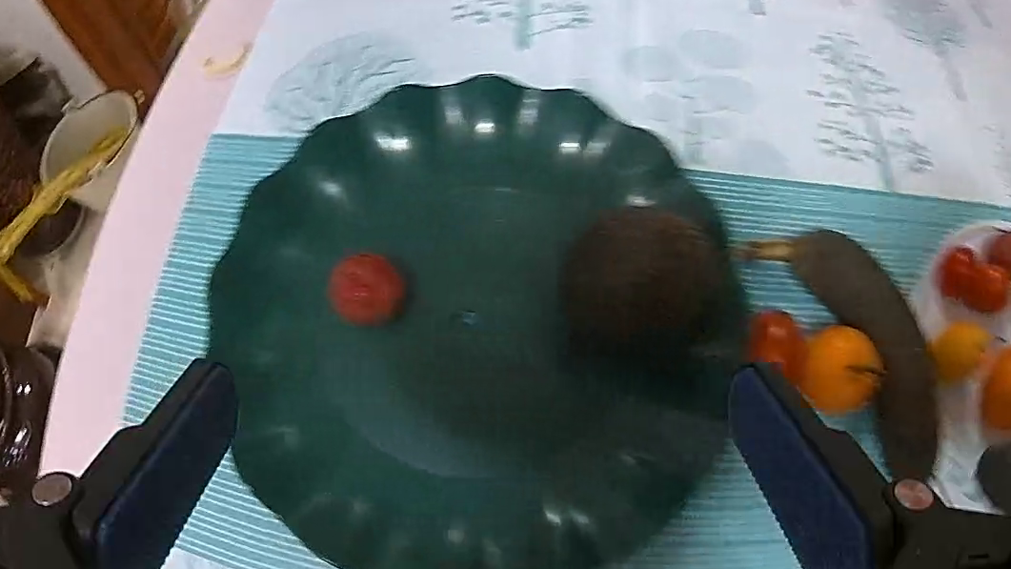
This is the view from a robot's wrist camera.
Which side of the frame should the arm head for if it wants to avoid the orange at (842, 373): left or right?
left
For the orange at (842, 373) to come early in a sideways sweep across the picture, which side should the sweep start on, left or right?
right
